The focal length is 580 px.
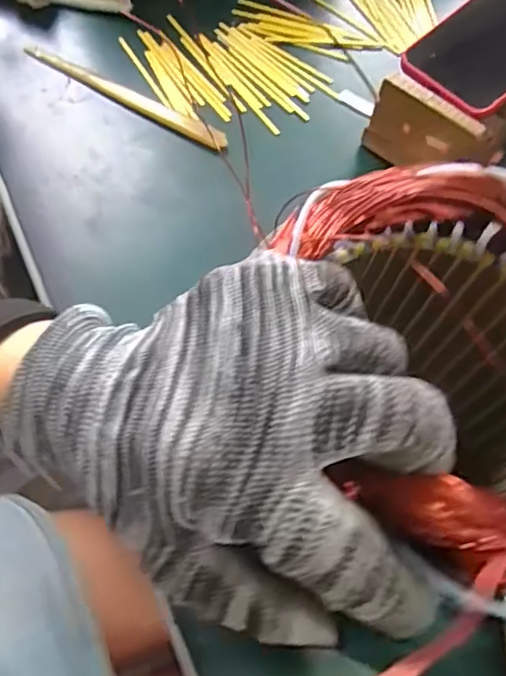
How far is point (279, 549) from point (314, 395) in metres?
0.037

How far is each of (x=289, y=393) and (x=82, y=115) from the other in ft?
1.233

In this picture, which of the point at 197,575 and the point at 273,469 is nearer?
the point at 273,469

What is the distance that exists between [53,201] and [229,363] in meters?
0.300

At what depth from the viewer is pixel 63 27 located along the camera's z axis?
0.480 meters

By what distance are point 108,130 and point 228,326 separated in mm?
328

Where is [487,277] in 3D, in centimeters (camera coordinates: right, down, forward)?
(9.6, -2.7, 25.0)

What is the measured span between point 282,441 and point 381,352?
0.037 meters

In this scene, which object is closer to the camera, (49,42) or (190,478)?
(190,478)

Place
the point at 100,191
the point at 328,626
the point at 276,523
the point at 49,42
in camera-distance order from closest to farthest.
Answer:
1. the point at 276,523
2. the point at 328,626
3. the point at 100,191
4. the point at 49,42

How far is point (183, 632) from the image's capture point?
315 mm

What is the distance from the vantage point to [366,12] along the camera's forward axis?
1.738ft

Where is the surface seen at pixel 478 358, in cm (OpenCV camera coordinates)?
(9.3, 0.6, 25.9)

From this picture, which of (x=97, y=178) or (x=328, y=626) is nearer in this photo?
(x=328, y=626)

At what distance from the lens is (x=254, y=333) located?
0.166 meters

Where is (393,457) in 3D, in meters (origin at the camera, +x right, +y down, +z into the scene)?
(0.035, 0.028, 0.159)

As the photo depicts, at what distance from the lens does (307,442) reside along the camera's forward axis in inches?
6.04

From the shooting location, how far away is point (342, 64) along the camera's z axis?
1.623ft

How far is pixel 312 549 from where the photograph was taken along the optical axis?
0.496ft

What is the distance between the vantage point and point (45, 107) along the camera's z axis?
442 mm

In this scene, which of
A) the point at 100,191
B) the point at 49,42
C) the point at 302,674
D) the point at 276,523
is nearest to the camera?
the point at 276,523

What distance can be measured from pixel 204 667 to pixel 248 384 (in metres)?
0.209

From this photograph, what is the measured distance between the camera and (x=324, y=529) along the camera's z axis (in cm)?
15.2
